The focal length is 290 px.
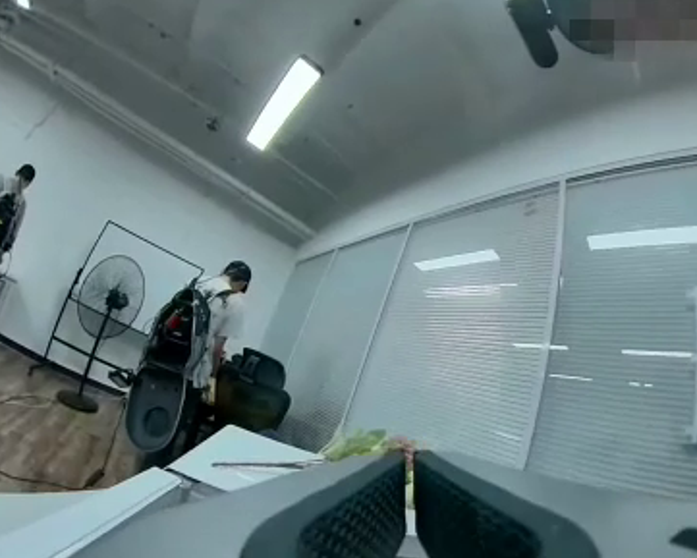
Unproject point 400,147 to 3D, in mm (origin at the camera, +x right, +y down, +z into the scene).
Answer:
(593, -1620, 3393)

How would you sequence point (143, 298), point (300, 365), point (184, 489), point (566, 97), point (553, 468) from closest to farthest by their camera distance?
point (184, 489)
point (553, 468)
point (566, 97)
point (300, 365)
point (143, 298)

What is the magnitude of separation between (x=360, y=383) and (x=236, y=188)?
302.9 centimetres

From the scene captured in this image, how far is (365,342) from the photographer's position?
2152 millimetres

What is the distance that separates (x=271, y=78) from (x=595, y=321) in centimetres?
410.3

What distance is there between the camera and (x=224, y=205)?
4191 mm

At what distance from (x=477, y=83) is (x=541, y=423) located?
9.125 feet

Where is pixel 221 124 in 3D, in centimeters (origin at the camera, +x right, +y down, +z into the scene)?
(-153.6, -180.4, 322.8)

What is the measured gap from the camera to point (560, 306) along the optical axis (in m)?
1.072

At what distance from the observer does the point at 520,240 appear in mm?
1418

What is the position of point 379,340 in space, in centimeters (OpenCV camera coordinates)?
(21.3, 44.1, 203.5)

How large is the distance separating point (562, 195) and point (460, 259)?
0.718 m

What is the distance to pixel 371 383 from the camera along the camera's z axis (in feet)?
6.232

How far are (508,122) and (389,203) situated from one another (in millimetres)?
1347

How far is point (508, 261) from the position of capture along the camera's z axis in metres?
1.426

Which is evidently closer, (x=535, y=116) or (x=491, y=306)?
(x=491, y=306)

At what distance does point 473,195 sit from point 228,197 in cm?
357.6

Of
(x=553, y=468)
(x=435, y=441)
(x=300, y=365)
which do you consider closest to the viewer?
(x=553, y=468)

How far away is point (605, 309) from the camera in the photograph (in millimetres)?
898

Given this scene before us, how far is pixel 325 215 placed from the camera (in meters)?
4.352

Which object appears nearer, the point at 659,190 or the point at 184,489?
the point at 184,489

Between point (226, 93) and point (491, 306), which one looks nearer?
point (491, 306)

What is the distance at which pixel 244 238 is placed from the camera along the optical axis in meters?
4.280
